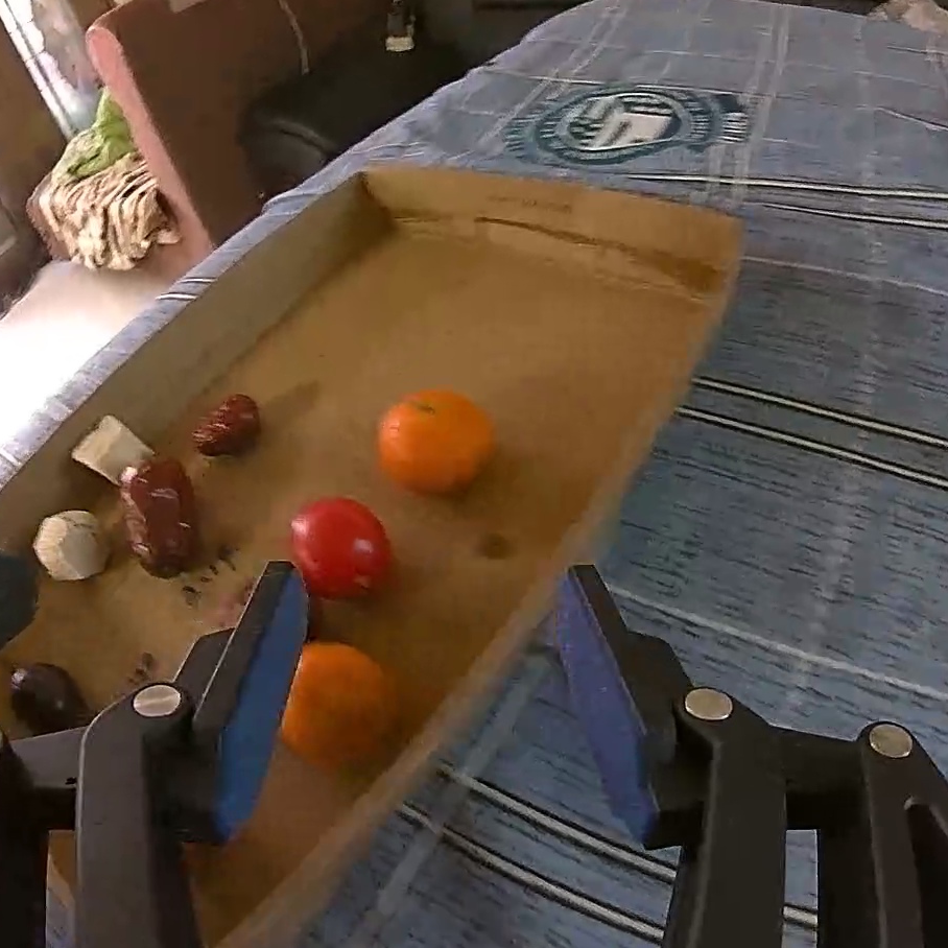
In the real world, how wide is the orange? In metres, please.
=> 0.037m
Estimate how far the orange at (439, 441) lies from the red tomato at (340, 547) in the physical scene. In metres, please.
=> 0.044m
